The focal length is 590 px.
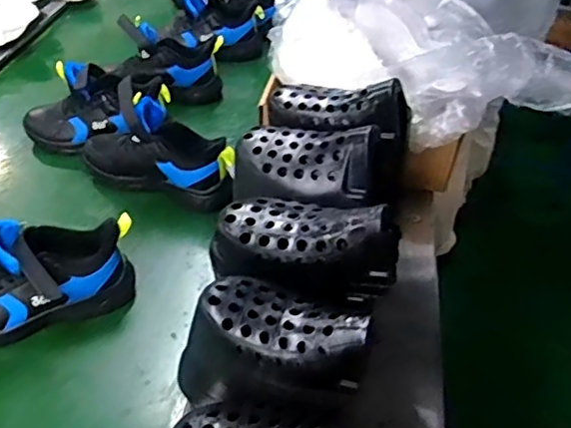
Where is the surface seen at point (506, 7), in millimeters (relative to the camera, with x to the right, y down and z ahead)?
(450, -432, 1308)

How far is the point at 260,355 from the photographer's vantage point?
0.422 metres

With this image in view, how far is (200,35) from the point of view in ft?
3.866

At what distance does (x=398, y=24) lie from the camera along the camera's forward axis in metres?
0.944

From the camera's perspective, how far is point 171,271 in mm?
751

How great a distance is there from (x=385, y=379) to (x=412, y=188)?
32.6 cm

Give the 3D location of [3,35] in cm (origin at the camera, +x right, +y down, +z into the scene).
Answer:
(-56.3, -35.8, 110.0)

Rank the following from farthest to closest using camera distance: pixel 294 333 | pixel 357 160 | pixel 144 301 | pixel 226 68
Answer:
pixel 226 68
pixel 144 301
pixel 357 160
pixel 294 333

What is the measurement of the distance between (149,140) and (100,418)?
37.3 cm

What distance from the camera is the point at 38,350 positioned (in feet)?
2.057

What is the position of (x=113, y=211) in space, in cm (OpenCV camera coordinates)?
(-25.2, -0.5, 83.1)

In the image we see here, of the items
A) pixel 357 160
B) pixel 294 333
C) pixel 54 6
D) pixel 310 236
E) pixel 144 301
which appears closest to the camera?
pixel 294 333

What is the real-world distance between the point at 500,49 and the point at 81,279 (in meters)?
0.567

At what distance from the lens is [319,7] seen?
88.8 cm

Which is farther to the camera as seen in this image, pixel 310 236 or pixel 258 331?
pixel 310 236

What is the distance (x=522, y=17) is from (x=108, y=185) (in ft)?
3.166

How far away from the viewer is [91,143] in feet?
2.812

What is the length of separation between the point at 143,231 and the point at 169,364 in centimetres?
23.3

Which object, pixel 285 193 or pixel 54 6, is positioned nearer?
pixel 285 193

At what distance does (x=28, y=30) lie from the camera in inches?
45.13

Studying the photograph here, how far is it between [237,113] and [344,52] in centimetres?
24.6

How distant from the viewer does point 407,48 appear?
0.901m

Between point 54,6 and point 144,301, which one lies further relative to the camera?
point 54,6
